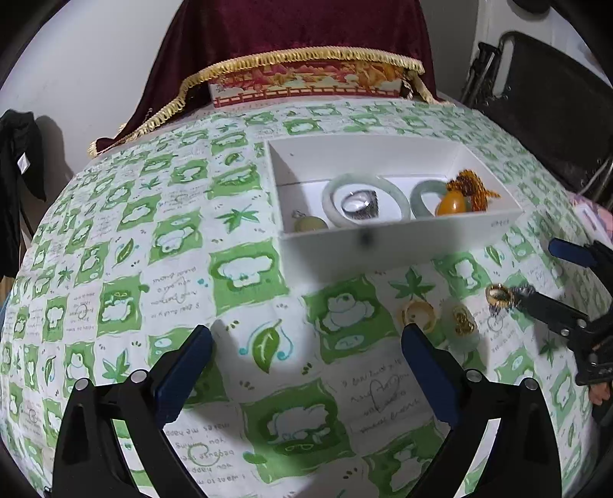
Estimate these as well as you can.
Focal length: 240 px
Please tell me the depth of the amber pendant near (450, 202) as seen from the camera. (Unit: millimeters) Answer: 151 millimeters
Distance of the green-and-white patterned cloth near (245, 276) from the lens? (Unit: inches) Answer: 5.4 inches
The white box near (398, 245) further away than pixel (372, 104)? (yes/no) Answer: No
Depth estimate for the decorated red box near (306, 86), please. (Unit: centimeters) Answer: 37.0 centimeters
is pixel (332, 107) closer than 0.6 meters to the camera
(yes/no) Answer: Yes
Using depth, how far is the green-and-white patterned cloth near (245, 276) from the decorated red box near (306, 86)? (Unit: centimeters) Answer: 42.2 centimeters
